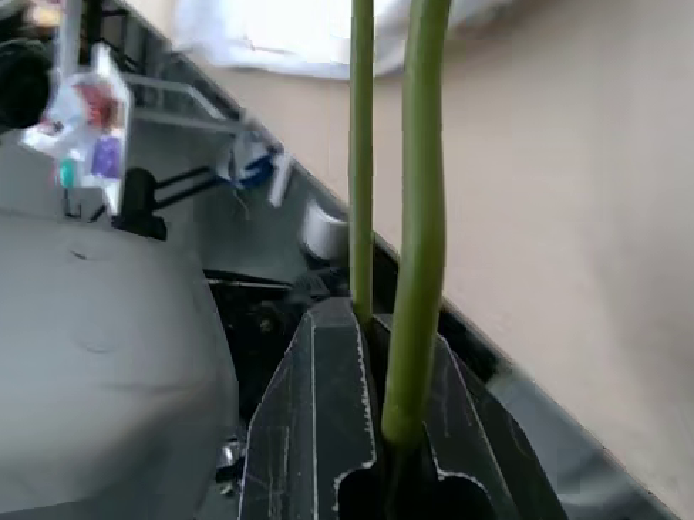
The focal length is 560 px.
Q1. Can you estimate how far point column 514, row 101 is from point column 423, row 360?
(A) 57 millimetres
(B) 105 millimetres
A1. B

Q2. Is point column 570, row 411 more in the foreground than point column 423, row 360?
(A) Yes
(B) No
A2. B

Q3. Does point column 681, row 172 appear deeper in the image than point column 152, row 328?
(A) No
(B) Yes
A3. A

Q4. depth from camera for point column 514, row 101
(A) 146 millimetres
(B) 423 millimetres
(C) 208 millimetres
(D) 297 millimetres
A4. A

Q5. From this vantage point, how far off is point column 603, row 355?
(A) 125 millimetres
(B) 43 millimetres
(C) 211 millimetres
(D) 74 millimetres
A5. A

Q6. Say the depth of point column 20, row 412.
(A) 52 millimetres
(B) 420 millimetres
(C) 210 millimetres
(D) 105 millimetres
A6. C

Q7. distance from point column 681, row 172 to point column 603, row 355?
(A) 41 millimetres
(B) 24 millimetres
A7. A

